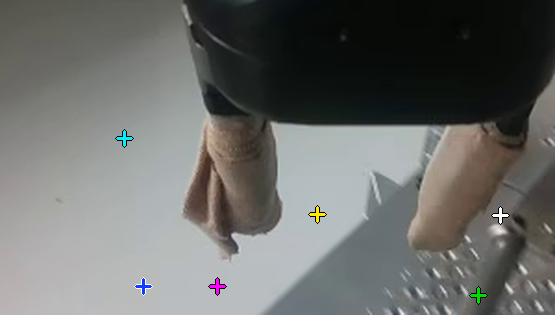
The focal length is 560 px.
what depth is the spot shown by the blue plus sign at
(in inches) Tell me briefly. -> It's roughly 44.2 in from the lens.
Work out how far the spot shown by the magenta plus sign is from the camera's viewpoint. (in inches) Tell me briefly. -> I'd estimate 44.0 in.
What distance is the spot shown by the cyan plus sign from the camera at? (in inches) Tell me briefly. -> I'd say 58.1 in.
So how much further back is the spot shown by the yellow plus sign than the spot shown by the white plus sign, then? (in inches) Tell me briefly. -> The spot shown by the yellow plus sign is farther by 35.0 in.
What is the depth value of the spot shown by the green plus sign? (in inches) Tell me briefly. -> Roughly 7.4 in from the viewpoint.
